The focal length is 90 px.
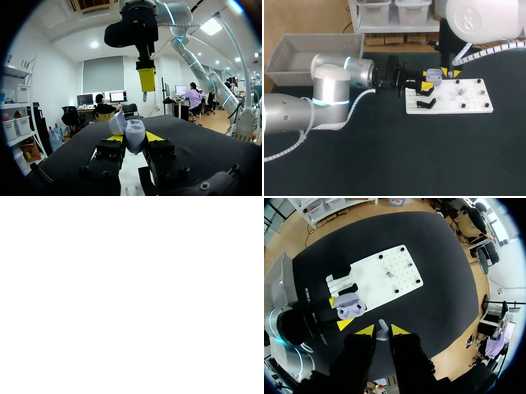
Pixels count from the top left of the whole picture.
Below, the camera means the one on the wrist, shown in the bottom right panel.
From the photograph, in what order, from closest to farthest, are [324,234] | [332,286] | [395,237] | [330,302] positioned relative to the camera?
[330,302] < [332,286] < [395,237] < [324,234]

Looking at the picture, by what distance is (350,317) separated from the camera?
0.464 ft

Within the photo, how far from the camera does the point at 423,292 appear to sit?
316 mm

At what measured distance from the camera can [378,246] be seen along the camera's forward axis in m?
0.283

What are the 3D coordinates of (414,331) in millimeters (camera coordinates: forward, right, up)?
(315, 71, -126)

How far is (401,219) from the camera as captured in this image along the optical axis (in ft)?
0.969

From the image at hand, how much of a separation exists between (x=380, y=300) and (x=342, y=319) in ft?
0.497

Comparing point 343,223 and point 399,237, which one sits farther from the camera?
point 343,223

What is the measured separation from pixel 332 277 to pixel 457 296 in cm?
48.6

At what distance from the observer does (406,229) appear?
0.300 meters

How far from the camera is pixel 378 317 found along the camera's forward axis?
0.288 meters

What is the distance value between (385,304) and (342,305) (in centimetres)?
16.7

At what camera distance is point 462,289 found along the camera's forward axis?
359mm

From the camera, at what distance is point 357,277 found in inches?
10.46

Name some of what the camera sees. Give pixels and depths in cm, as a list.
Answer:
- earbud (382, 335): 10.4 cm

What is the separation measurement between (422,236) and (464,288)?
0.307 metres

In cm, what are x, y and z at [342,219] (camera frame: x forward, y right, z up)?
(88.5, -77.6, 117.7)
